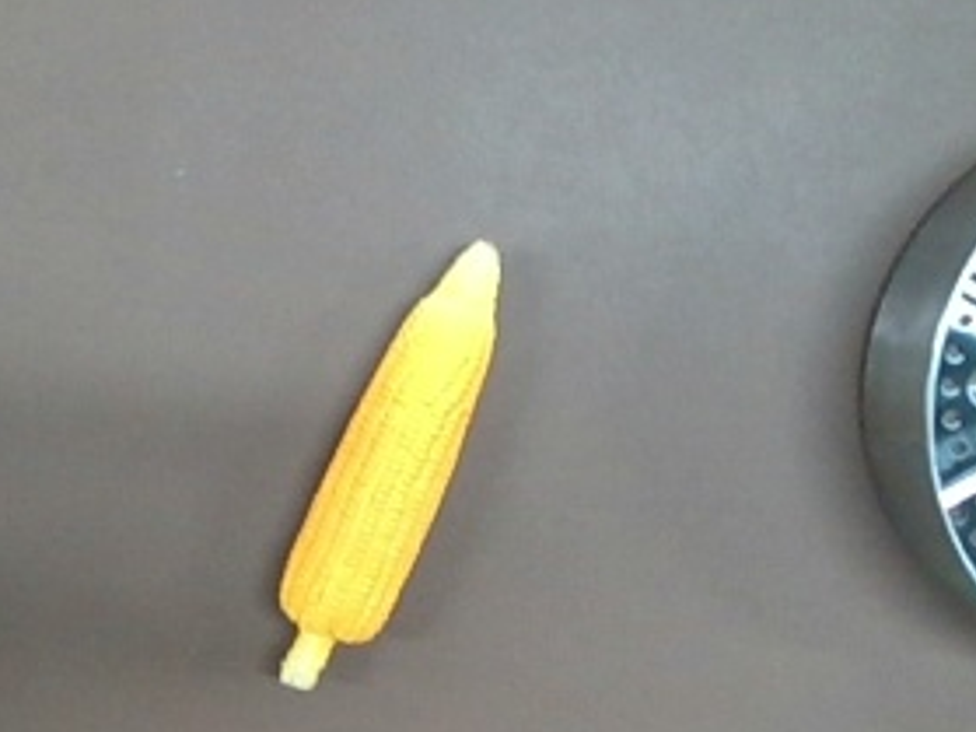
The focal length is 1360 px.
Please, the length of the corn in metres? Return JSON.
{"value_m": 0.210}
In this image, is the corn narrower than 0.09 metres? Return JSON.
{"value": true}
